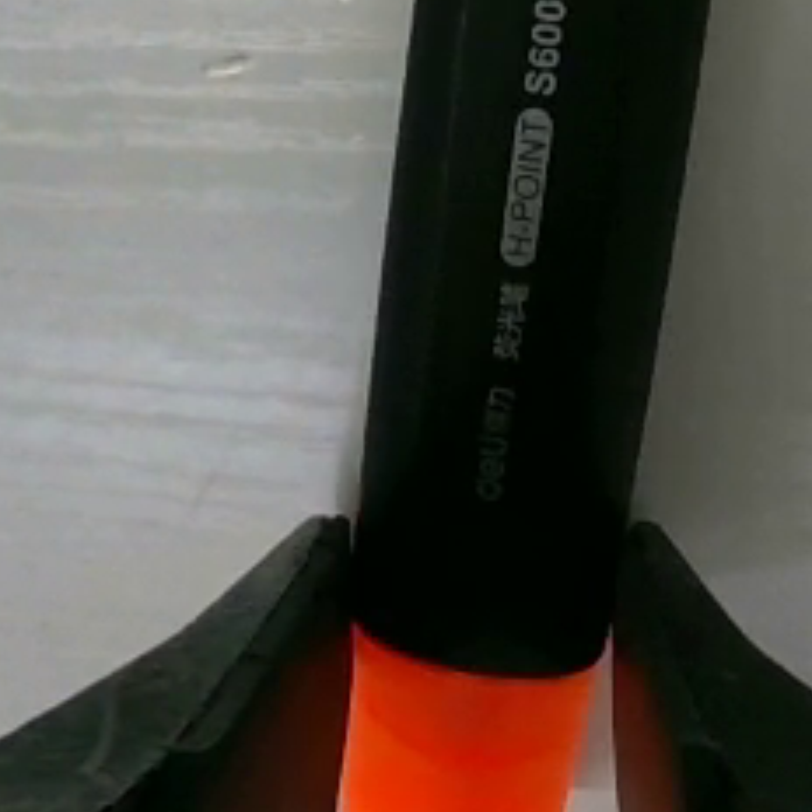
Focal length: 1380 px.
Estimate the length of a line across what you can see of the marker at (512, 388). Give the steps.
Actual size ≈ 2.5 cm
Edge pixels: (373, 369), (647, 408)
Size in the image = √((647 - 373)² + (408 - 369)²) = 277 px
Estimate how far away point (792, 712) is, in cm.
9.2
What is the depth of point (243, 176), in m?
0.132
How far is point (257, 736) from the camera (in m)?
0.097
